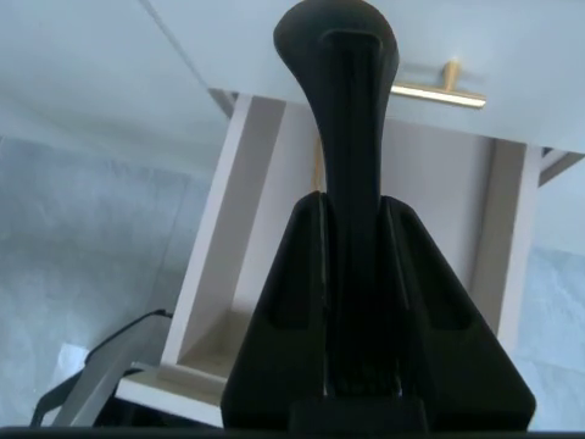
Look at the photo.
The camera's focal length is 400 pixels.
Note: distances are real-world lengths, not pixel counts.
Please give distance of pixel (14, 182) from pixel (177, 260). Approx. 51.0 centimetres
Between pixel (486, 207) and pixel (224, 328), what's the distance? Approx. 39.2 centimetres
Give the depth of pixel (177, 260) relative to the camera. Approx. 98.1 centimetres
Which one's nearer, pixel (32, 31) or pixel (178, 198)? Pixel (32, 31)
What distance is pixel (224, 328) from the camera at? Approx. 55.9 centimetres
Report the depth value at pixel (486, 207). Approx. 51.2 centimetres
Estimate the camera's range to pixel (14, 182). Approx. 110.1 centimetres
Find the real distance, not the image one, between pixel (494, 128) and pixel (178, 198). Approx. 79.3 centimetres
